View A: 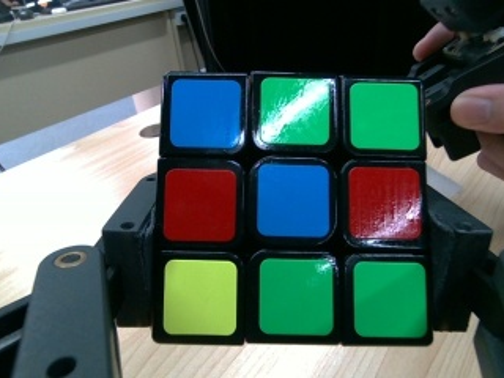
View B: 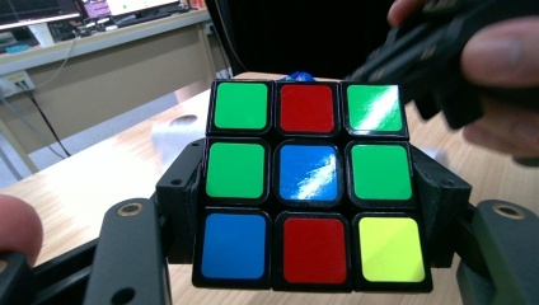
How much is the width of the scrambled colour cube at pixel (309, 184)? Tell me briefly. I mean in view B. Around 5.7 cm, I'd say.
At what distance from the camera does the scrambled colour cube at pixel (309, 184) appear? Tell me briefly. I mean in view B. Somewhere near 7.5 cm.
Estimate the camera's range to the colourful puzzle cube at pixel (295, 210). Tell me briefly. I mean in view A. Estimated at 7.7 cm.
